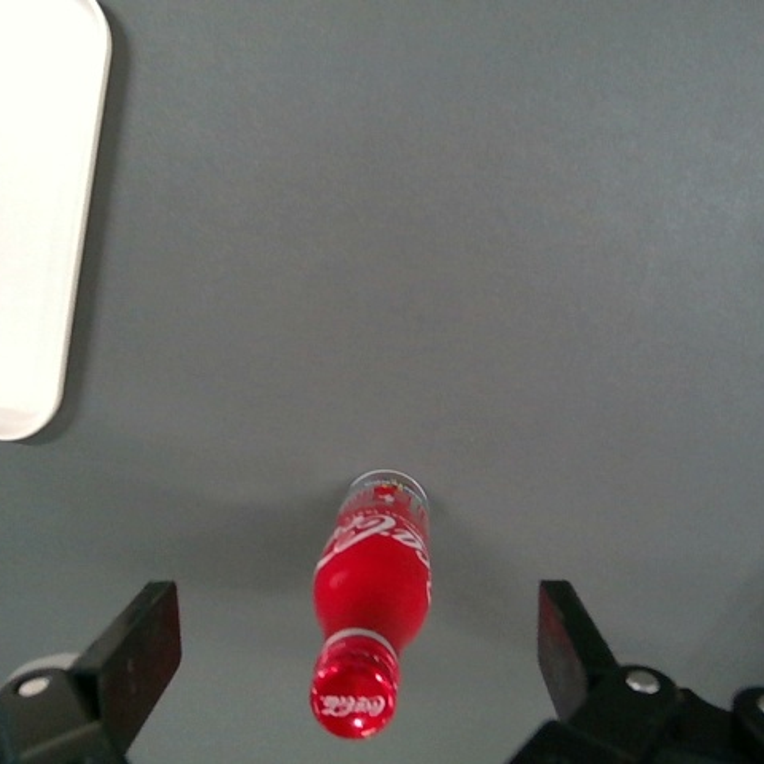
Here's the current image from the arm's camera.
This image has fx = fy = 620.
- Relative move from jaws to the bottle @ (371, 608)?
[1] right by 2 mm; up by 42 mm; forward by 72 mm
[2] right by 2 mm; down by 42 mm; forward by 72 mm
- [2]
